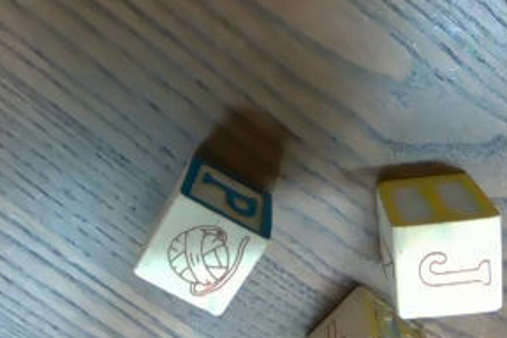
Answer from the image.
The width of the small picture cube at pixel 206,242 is 2.9 cm.
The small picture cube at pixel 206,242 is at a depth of 16.2 cm.
